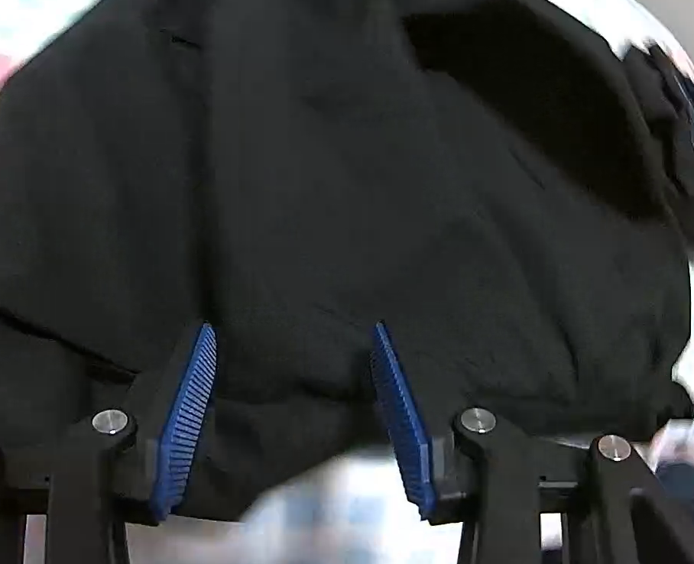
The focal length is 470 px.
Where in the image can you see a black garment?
(300, 130)

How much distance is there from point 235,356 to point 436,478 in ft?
0.295

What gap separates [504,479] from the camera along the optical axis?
2.60 inches

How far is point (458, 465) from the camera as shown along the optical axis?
2.92 inches

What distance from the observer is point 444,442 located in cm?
7.8

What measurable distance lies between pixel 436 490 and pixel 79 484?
0.054 metres

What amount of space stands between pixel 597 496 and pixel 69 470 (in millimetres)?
83

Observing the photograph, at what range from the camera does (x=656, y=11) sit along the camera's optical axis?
0.871 meters

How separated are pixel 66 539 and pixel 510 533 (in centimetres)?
5.9

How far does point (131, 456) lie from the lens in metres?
0.068

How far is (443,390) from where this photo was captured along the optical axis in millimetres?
91

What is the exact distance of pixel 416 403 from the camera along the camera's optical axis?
0.287ft

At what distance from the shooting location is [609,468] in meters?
0.068

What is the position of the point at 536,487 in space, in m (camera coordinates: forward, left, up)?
(0.064, -0.029, -0.032)

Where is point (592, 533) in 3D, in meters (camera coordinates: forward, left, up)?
(0.060, -0.040, -0.041)
